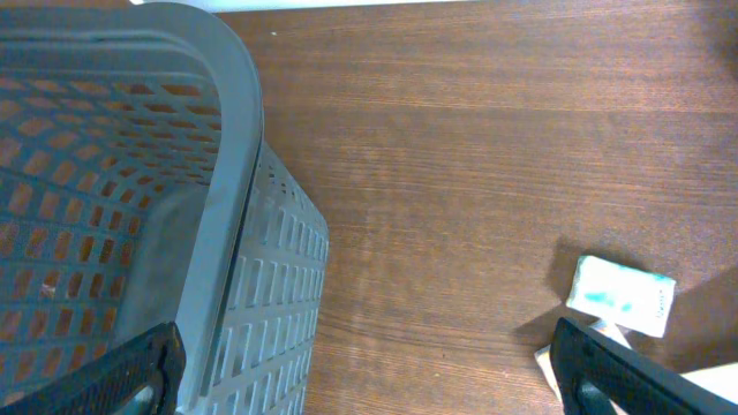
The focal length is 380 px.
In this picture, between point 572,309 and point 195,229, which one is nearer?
point 572,309

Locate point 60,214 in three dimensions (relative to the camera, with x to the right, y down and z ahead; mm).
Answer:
(-277, 6, 331)

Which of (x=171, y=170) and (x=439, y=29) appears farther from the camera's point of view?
(x=439, y=29)

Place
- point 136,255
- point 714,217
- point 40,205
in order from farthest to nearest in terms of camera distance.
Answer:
point 136,255 > point 714,217 > point 40,205

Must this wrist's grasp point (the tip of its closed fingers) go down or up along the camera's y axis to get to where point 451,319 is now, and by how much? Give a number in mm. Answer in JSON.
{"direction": "down", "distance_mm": 82}

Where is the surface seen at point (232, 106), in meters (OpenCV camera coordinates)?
(-0.059, -0.043, 0.159)

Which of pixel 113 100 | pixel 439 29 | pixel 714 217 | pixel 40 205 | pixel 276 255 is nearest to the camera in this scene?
pixel 276 255

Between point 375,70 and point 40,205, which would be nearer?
point 40,205

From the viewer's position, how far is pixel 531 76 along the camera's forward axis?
43.1 cm

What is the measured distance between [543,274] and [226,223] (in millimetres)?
335

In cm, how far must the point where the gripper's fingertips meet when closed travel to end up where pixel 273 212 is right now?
15.0

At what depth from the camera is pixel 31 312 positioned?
316 mm

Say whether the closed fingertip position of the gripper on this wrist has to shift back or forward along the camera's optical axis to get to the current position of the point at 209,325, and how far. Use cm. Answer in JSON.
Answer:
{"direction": "forward", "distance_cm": 4.6}

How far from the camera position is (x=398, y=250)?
0.41m

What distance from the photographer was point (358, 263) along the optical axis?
0.42 m

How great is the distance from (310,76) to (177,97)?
0.905 feet

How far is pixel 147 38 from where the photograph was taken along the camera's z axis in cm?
17.8

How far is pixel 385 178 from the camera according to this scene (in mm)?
437

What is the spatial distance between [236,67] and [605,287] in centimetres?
35.4

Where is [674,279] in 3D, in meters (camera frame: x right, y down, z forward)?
(0.291, 0.068, 0.355)

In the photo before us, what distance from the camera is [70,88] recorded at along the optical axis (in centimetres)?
24.4

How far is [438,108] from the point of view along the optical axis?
44.4cm

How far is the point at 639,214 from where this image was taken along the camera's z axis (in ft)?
1.23

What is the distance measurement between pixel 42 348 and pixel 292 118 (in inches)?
13.49

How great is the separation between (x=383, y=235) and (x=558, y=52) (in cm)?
29.4

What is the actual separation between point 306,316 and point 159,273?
0.21 meters

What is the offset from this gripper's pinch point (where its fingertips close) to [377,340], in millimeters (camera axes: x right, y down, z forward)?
(8, 107, 302)
